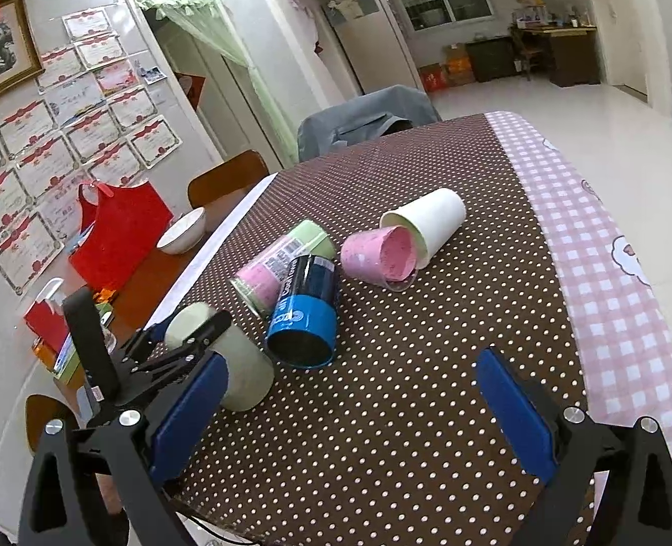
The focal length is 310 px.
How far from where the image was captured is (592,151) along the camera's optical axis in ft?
4.67

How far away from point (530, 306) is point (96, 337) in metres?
0.35

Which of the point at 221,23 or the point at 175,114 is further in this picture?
the point at 221,23

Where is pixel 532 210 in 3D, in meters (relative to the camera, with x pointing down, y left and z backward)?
(-0.075, -0.238, -0.318)

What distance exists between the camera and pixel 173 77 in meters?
1.34

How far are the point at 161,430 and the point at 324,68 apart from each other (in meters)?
2.88

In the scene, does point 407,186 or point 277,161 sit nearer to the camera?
point 407,186

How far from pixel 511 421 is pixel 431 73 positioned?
4.91 metres

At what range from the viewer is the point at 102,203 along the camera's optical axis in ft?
2.66

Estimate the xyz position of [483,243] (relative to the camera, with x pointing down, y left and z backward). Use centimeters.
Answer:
(-3.4, -16.8, -32.8)

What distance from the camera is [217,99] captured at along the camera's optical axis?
2.13 meters

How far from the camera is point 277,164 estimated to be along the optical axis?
8.335ft

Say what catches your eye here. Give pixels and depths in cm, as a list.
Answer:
- blue can (306, 313): 28.2 cm

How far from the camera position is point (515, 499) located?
0.14m

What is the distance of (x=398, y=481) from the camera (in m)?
0.19

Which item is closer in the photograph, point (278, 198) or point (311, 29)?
point (278, 198)

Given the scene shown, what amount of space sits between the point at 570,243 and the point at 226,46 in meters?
2.42

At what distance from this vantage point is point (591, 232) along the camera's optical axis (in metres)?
0.26
